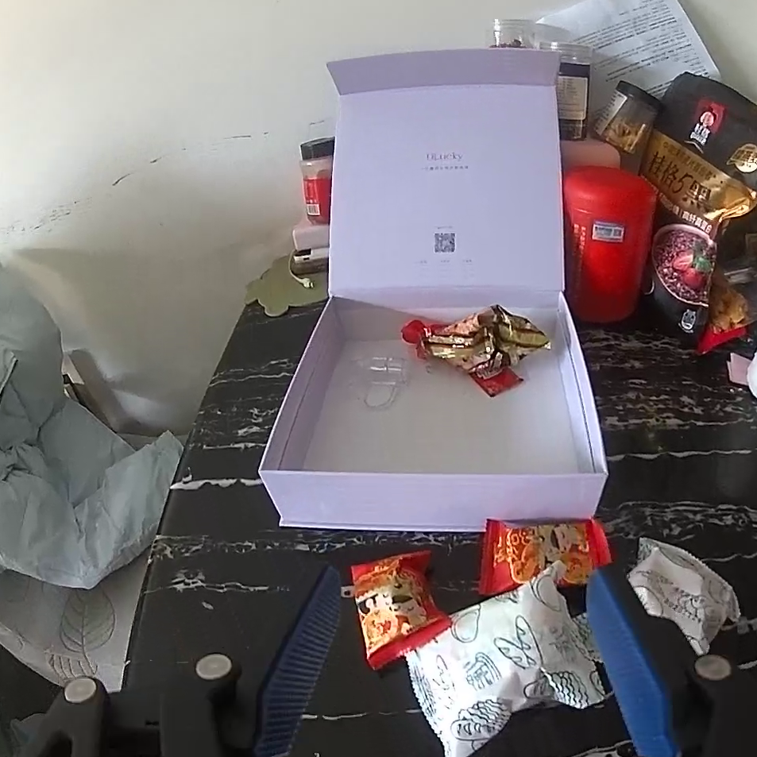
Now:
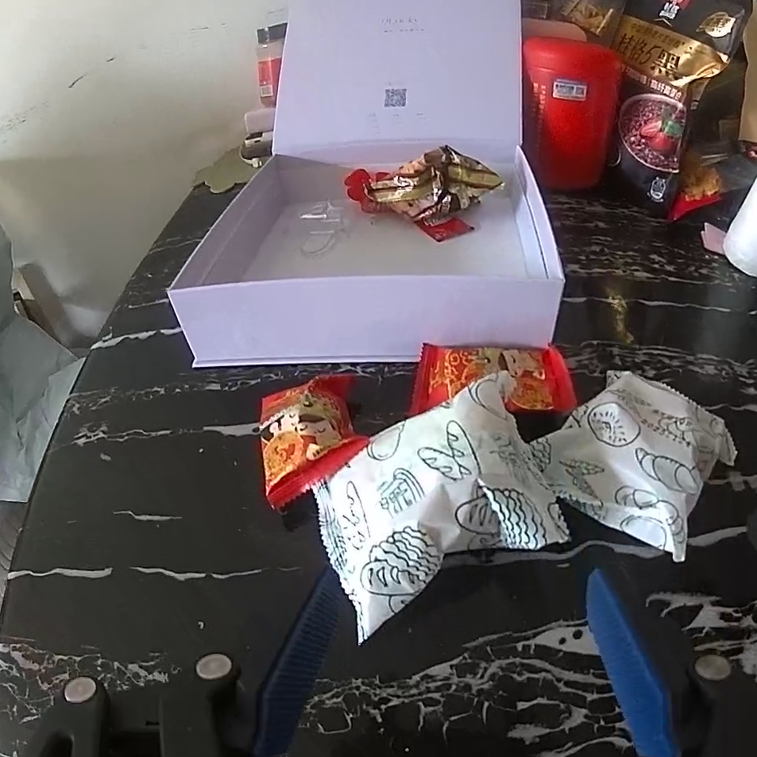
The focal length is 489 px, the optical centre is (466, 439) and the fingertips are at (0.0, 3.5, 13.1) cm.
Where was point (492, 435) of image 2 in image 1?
[550, 629]
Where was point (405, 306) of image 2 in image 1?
[472, 494]
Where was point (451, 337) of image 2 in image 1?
[511, 515]
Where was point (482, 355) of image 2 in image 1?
[537, 534]
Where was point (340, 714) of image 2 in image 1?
out of view
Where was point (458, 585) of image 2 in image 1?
[520, 725]
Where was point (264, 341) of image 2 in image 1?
[346, 512]
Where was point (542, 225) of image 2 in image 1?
[585, 390]
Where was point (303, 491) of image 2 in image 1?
[397, 656]
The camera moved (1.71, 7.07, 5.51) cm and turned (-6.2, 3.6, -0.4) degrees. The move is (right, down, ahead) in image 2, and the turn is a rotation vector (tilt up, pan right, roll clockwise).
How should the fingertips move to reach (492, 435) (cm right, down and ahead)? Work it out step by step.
Same point in image 1: (550, 629)
Lens distortion: too large to triangulate
Estimated depth ≈ 18.4 cm
Right of the camera = (x - centre x) · depth / focal length = (492 - 466) · 18.4 / 489 = 1.0 cm
Down from the camera = (y - centre y) · depth / focal length = (435 - 439) · 18.4 / 489 = -0.2 cm
Offset = (right, down, depth) - fingertips = (1.0, -0.2, 18.4) - (0.0, 3.5, 13.1) = (1.0, -3.7, 5.3) cm
Is that point where the fingertips would close? no
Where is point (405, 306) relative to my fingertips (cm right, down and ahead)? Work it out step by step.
Same point in image 1: (472, 494)
Lens distortion: small
With the camera's turn undone = (472, 494) rotated by (6.2, -3.6, 0.4) degrees = (441, 441)
Shift in y = 441 - 306 = 135 px
Pixels from centre = 441 - 439 = 2 px
Depth = (focal length · move down - pixels from centre · move ahead) / shift = (489 · 7.07 - 2 · 5.51) / 135 = (3457.23 - 11.02) / 135 = 3446.21 / 135 = 25.5 cm
Right of the camera ≈ -3.3 cm
Down from the camera ≈ -7.2 cm
Offset = (right, down, depth) - fingertips = (-3.3, -7.2, 25.5) - (0.0, 3.5, 13.1) = (-3.3, -10.7, 12.4) cm
Is that point where the fingertips would close? no
